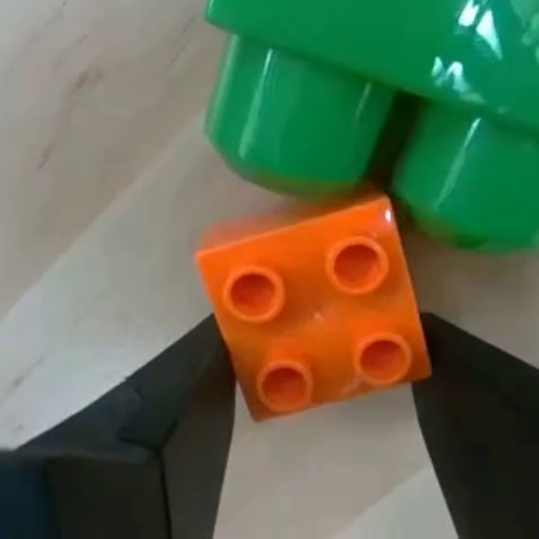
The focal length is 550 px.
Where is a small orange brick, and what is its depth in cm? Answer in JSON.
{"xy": [316, 304], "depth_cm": 8.9}
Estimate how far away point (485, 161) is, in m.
0.077
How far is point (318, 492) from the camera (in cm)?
12.5
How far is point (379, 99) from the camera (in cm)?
7.7
